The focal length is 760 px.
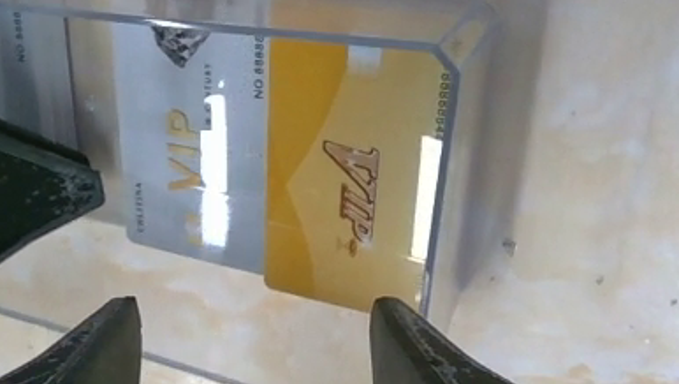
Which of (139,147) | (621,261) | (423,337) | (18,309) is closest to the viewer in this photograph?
(423,337)

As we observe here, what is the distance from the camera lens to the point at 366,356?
0.254 metres

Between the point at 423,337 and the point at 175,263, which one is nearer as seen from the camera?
the point at 423,337

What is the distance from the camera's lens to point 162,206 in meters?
0.244

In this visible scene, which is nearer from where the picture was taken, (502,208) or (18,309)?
(502,208)

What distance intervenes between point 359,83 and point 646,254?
90 mm

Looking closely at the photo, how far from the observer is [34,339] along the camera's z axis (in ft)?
1.010

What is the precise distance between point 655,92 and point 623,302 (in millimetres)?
60

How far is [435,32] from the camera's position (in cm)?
19.6

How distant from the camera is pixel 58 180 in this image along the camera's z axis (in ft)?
0.729

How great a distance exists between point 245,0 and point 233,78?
0.023m

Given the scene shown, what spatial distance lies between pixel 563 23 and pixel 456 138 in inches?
1.61

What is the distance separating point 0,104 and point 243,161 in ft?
0.322

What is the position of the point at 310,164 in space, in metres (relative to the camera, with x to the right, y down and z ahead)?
(-0.008, -0.007, 0.209)

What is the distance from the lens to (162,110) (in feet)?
0.749

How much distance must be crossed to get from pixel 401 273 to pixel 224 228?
59 millimetres

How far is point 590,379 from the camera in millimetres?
230

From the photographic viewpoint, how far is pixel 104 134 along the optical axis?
0.247 meters

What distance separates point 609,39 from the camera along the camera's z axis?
0.193 m

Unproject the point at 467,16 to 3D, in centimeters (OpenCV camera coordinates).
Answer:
(3.2, -4.5, 19.9)

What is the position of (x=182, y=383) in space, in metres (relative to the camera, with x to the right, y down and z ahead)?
(-0.061, 0.073, 0.287)

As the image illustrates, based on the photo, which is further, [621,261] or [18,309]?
[18,309]

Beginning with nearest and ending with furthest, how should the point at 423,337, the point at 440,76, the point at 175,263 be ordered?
the point at 423,337, the point at 440,76, the point at 175,263
